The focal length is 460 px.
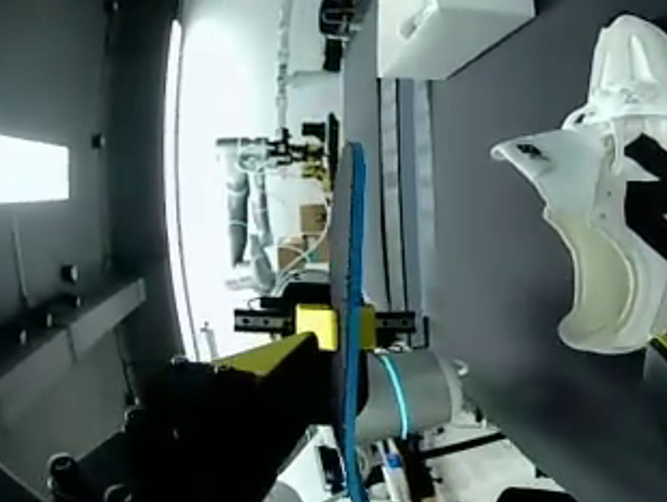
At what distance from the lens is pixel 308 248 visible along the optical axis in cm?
461.5

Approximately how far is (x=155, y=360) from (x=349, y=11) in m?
4.26

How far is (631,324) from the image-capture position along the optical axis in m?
0.28

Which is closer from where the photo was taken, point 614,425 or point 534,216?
point 614,425

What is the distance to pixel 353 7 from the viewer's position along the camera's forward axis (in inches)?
132.80

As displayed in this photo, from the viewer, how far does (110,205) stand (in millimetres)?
4641

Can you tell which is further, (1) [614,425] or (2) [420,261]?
(2) [420,261]

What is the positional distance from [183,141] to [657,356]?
500.2cm

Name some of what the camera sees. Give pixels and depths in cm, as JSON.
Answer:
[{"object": "shoe", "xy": [633, 218], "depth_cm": 26.8}]

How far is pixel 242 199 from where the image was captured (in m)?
1.79

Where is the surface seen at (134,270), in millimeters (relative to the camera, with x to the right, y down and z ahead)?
(-2299, 293, 4816)

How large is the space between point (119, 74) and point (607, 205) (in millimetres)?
5216

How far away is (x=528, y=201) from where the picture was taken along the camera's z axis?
572mm

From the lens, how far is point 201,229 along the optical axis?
481.7 cm

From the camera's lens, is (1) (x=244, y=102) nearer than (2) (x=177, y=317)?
Yes

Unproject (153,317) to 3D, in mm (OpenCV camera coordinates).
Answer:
(-2123, 809, 4939)

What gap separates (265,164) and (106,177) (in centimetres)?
356.4

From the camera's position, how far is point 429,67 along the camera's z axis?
2.506 feet
